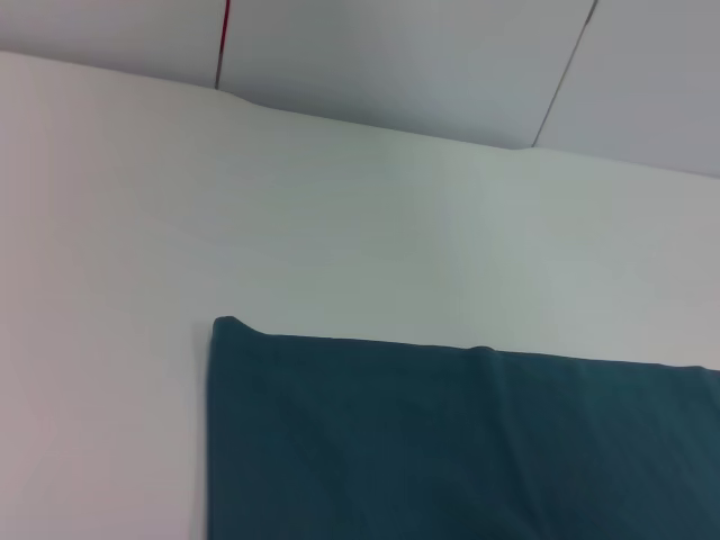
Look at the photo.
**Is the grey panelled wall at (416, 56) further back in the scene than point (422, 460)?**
Yes.

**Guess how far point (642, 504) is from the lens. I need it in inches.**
15.7in.

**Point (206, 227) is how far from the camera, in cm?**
52.0cm.

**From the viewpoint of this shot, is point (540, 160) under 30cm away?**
No.

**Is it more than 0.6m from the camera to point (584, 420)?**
No.

